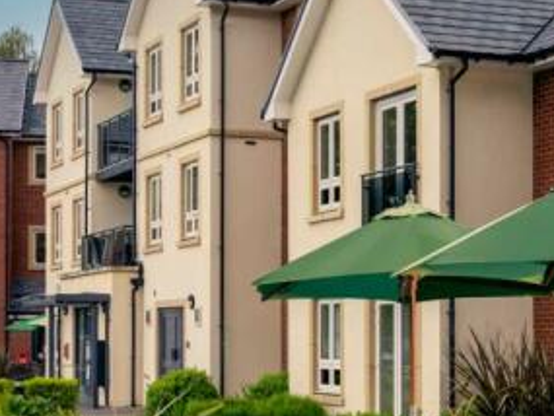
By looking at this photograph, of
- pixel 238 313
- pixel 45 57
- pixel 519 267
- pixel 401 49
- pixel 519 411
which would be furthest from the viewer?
pixel 45 57

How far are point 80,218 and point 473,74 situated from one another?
20.3 metres

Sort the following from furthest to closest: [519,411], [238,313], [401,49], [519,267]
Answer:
[238,313] > [401,49] > [519,411] > [519,267]

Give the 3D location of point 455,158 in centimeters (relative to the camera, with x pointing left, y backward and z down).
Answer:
(-252, -2013, -69)

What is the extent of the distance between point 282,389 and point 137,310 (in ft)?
27.5

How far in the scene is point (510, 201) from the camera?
2037 centimetres

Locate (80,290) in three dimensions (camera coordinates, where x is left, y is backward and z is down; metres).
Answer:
(4.87, -35.34, 2.05)

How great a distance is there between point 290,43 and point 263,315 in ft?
21.3

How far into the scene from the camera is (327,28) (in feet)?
77.6

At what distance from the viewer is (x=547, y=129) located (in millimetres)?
20223

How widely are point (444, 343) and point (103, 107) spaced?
63.5 ft

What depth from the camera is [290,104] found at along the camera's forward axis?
24958mm

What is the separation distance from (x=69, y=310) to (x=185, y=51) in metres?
10.4

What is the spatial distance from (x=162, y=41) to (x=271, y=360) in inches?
303

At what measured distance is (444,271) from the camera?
32.5 feet

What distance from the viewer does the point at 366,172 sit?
22236mm

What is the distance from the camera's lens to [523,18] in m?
20.8

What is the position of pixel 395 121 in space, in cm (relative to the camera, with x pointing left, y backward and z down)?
(-181, -2193, -132)

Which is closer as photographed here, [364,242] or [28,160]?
[364,242]

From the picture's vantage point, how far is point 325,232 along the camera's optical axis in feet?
77.3

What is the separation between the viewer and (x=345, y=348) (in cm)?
2286

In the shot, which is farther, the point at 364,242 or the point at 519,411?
the point at 519,411
